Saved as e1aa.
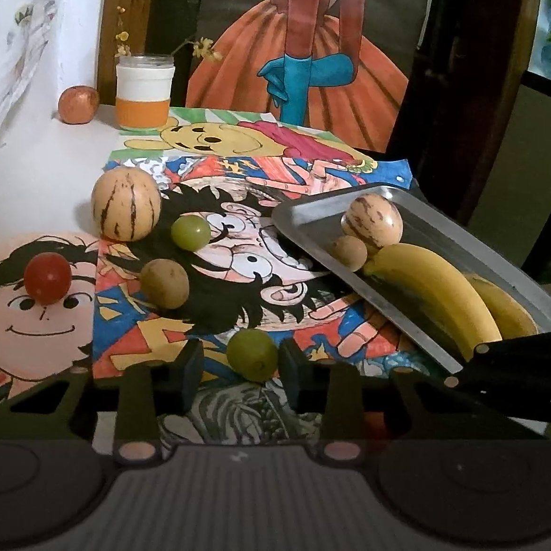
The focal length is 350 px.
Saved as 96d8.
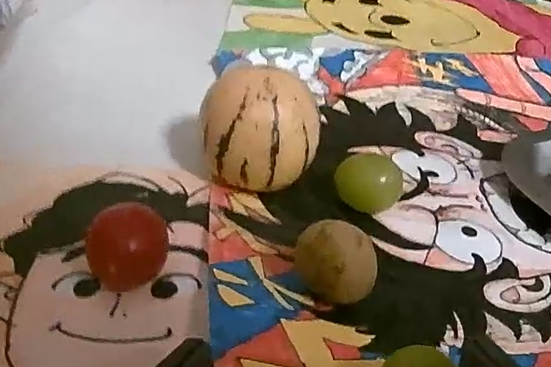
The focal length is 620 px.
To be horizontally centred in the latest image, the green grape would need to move left.
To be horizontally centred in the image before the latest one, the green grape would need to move right.
